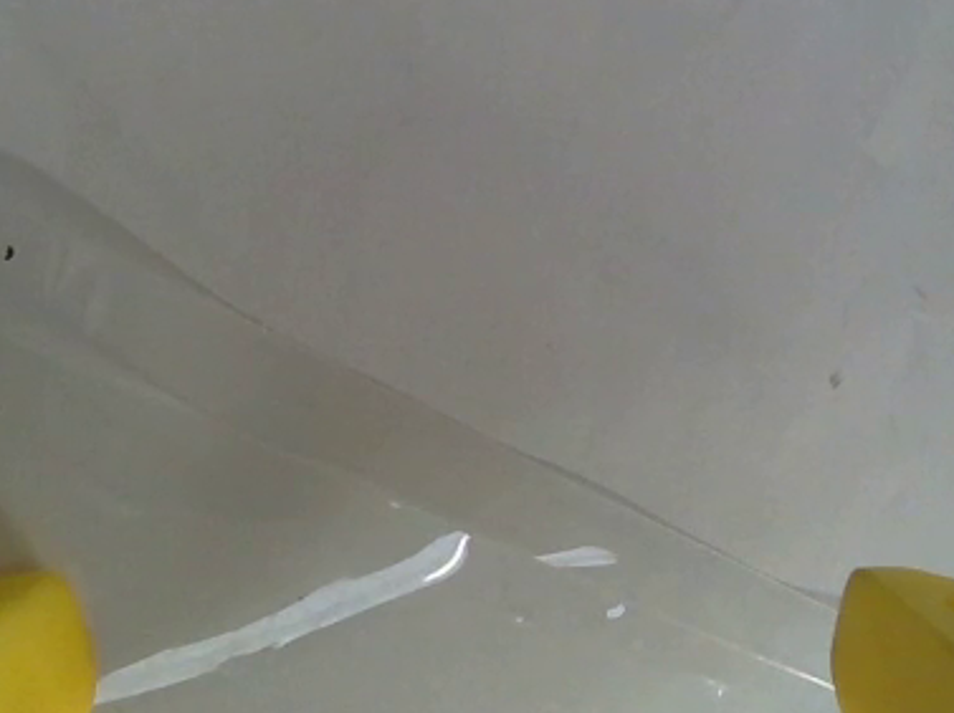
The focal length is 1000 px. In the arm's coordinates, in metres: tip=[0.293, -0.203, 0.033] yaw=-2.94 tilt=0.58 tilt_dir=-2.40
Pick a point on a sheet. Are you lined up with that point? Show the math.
Sheet: at (512, 26)
Going straight down, the gripper lands at: (392, 565)
Error right in the picture ≈ 0.013 m
Error up in the picture ≈ 0.055 m
Picture right, in the arm's axes = (cos(yaw), sin(yaw)) = (cos(-2.94), sin(-2.94)) = (-0.980, -0.200)
Picture up, in the arm's axes = (-sin(yaw), cos(yaw)) = (0.200, -0.980)
Move = error right × picture right + error up × picture up = 0.013 × (-0.980, -0.200) + 0.055 × (0.200, -0.980) = (-0.002, -0.056) m
Target = tip + move = (0.293, -0.203) + (-0.002, -0.056) = (0.291, -0.259) m
Length of the move = √((-0.002)² + (-0.056)²) = 0.056 m
Lined up (within 0.02 m)? 0.056 ≥ 0.02, so no
